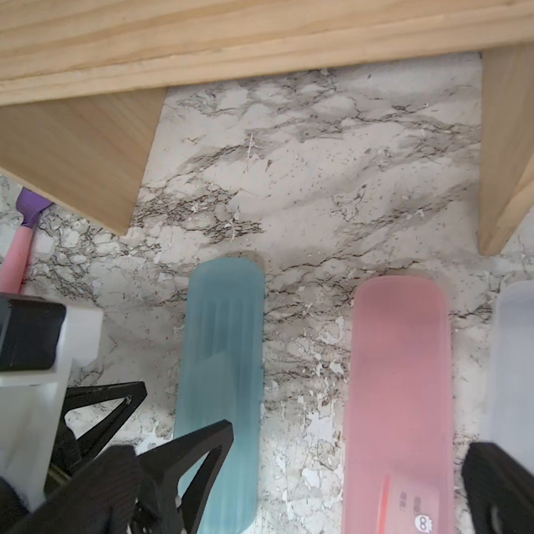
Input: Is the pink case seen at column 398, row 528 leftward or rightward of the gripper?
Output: Pretty sure it's right.
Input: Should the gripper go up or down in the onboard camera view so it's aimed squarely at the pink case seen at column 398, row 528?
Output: I'd say down.
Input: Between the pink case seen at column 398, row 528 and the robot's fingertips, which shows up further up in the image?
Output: In the image, the robot's fingertips appear further up.
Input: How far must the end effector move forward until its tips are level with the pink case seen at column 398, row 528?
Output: Approximately 8.3cm.
